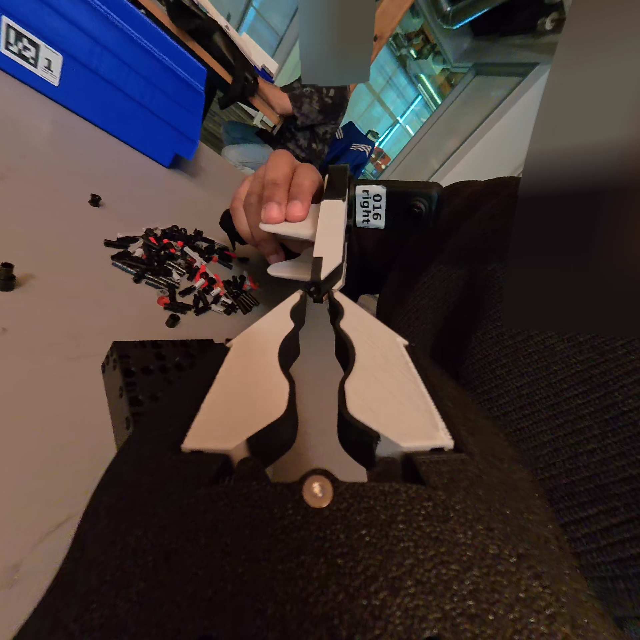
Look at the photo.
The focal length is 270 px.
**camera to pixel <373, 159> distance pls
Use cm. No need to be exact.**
423 centimeters

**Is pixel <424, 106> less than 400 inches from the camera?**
yes

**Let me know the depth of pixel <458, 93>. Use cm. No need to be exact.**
321 centimeters

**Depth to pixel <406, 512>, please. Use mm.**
49 millimeters

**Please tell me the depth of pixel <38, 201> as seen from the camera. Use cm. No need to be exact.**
19 centimeters

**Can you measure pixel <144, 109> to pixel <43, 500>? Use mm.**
374 millimeters

